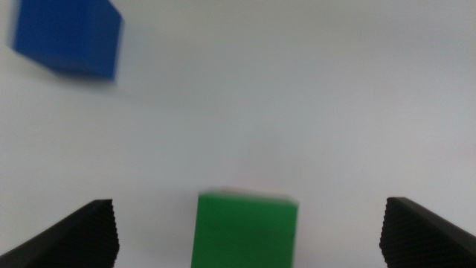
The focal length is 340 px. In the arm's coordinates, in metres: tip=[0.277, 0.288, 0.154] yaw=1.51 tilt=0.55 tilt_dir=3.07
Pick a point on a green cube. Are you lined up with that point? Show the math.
Green cube: at (245, 227)
Spot straight below the gripper: (249, 220)
Error right in the image ~ -0.002 m
Error up in the image ~ -0.003 m
Image right, in the arm's axes = (cos(yaw), sin(yaw)) = (cos(1.51), sin(1.51)) = (0.061, 0.998)
Image up, in the arm's axes = (-sin(yaw), cos(yaw)) = (-0.998, 0.061)
Move = error right * image right + error up * image up = -0.002 * (0.061, 0.998) + (-0.003) * (-0.998, 0.061) = (0.003, -0.002) m
Goal = tip + move = (0.277, 0.288) + (0.003, -0.002) = (0.280, 0.286) m
Length of the move = sqrt(0.003**2 + (-0.002)**2) = 0.004 m
Lined up (within 0.02 m)? 0.004 < 0.02, so yes
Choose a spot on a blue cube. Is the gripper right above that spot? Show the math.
Blue cube: at (68, 29)
Spot straight below the gripper: (249, 220)
Error right in the image ~ -0.107 m
Error up in the image ~ 0.112 m
Image right, in the arm's axes = (cos(yaw), sin(yaw)) = (cos(1.51), sin(1.51)) = (0.061, 0.998)
Image up, in the arm's axes = (-sin(yaw), cos(yaw)) = (-0.998, 0.061)
Move = error right * image right + error up * image up = -0.107 * (0.061, 0.998) + 0.112 * (-0.998, 0.061) = (-0.118, -0.100) m
Goal = tip + move = (0.277, 0.288) + (-0.118, -0.100) = (0.159, 0.188) m
Length of the move = sqrt((-0.118)**2 + (-0.100)**2) = 0.155 m
Lined up (within 0.02 m)? 0.155 >= 0.02, so no
